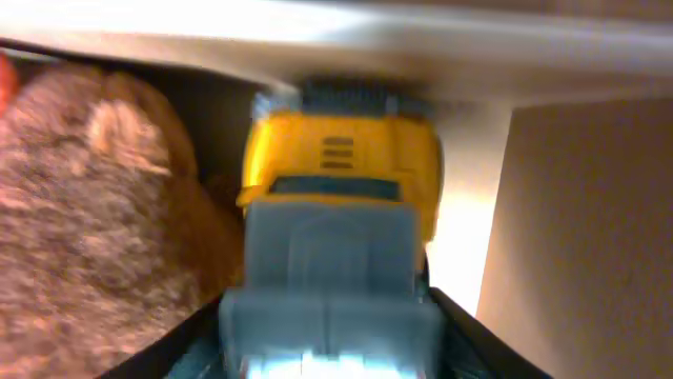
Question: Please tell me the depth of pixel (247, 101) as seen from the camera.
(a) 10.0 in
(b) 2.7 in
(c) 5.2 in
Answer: c

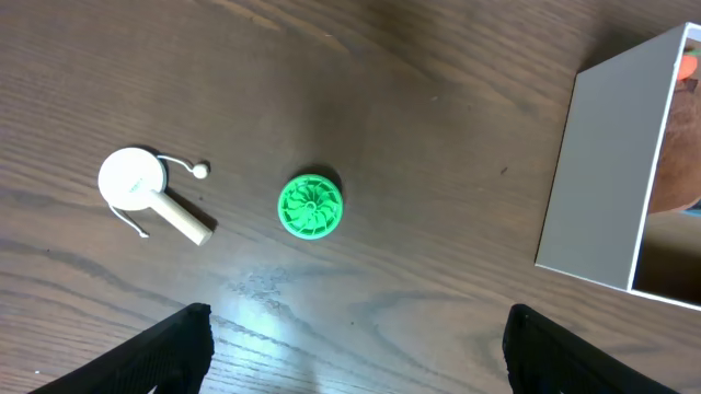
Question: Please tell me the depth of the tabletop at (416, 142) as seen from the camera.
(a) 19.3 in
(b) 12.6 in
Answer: b

